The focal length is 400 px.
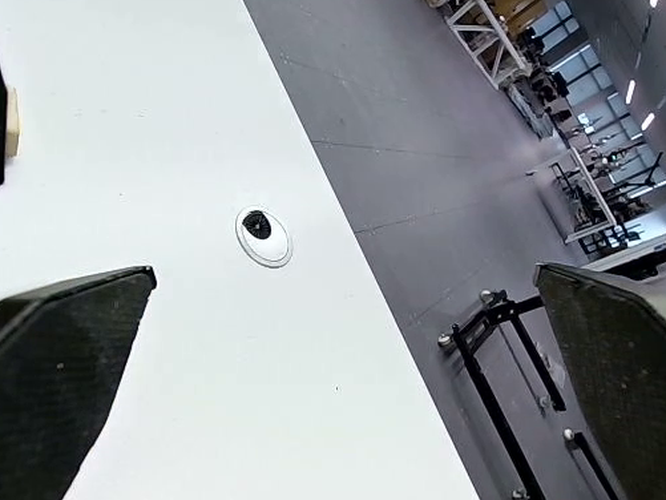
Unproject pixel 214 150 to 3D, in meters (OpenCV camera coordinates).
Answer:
(-0.100, -0.084, 0.344)

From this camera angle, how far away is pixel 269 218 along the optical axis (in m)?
0.356

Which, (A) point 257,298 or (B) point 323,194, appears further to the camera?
(B) point 323,194

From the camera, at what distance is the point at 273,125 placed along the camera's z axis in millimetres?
422

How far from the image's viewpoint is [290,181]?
40.2 cm

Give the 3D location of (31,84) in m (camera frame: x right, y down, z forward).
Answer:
(-0.186, -0.102, 0.251)

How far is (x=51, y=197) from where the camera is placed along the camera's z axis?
0.231 m

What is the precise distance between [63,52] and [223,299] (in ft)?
0.659

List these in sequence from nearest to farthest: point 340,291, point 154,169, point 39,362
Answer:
point 39,362, point 154,169, point 340,291

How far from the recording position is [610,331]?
0.233 feet

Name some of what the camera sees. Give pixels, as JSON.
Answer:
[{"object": "cable grommet", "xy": [265, 238]}]

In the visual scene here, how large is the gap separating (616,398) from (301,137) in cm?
41.9

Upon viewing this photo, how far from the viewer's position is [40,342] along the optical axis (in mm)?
64

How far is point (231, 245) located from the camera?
31.2 cm

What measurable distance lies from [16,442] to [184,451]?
0.599 feet

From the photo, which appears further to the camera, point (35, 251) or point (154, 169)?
point (154, 169)

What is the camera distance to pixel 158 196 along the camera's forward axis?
28.5 cm

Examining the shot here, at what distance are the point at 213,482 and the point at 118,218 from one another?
167 millimetres
